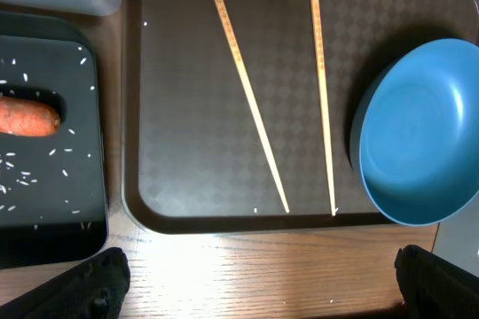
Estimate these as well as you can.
How far must the end effector move forward until its tips are level with the round blue plate at 434,129?
a) 68 mm
b) 34 mm
c) 269 mm
d) 135 mm
c
Is the round blue plate at 434,129 further left than the gripper is?
a) Yes
b) No
b
